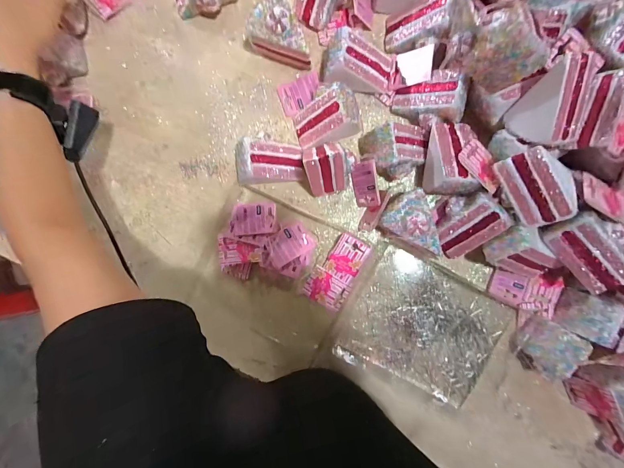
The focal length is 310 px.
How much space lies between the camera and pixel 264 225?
0.422 metres

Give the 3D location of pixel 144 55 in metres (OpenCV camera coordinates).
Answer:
(-0.240, -0.256, 0.438)

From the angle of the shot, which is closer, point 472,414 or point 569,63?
point 569,63

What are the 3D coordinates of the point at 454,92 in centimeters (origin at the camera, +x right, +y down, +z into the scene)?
(16.7, -16.6, 35.8)

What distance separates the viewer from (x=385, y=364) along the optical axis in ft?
1.407

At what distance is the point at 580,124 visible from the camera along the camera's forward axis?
1.134 ft

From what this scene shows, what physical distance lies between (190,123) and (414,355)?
455mm

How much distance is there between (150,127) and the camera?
44.0 centimetres

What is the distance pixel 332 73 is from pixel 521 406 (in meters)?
0.511

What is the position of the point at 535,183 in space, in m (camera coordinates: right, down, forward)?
(0.234, -0.053, 0.321)

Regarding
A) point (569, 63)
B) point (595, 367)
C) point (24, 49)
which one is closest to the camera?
point (569, 63)

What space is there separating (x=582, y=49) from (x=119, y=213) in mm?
607

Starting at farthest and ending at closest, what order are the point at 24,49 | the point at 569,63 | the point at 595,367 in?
the point at 595,367
the point at 24,49
the point at 569,63

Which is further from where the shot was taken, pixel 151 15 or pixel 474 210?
pixel 151 15

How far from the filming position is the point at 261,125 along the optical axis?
43.2 centimetres

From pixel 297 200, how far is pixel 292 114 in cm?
12.1

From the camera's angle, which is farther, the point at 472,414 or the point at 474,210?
the point at 472,414

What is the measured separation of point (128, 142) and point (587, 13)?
59.8cm

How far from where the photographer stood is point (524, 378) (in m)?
0.420

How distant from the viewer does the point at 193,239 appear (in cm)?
44.2

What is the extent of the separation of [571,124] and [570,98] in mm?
30

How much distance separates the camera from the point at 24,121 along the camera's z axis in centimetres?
30.2

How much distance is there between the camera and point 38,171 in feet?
0.963
